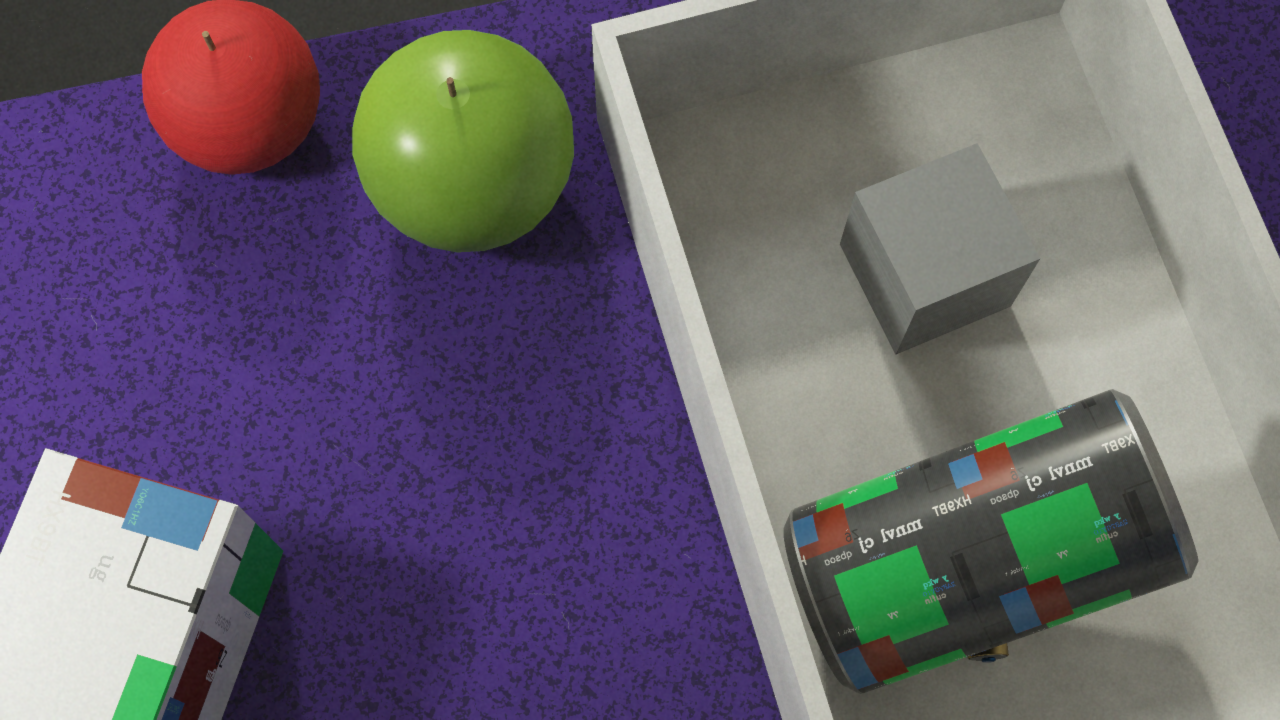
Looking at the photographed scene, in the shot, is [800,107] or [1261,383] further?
[800,107]

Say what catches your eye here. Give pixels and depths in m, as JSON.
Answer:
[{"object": "cube", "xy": [937, 248], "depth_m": 0.585}]

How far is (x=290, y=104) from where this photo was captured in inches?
24.09

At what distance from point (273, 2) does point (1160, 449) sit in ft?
4.198

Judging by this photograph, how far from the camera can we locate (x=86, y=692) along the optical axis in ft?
1.691

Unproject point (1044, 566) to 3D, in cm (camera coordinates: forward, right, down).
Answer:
(51.8, 12.7, 6.5)

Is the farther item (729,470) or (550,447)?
(550,447)

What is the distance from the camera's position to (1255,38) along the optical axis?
0.670 metres

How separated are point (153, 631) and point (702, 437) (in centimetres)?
19.9

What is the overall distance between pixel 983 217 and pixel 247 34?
275 mm

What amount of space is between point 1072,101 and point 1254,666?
0.228m

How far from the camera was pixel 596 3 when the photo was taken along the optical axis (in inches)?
26.59

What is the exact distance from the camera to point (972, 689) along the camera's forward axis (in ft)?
1.919

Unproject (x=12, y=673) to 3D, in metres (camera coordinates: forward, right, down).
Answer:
(0.517, -0.197, 0.098)

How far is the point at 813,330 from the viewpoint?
627mm

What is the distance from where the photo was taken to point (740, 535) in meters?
0.560

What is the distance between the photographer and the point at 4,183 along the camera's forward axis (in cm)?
65.0
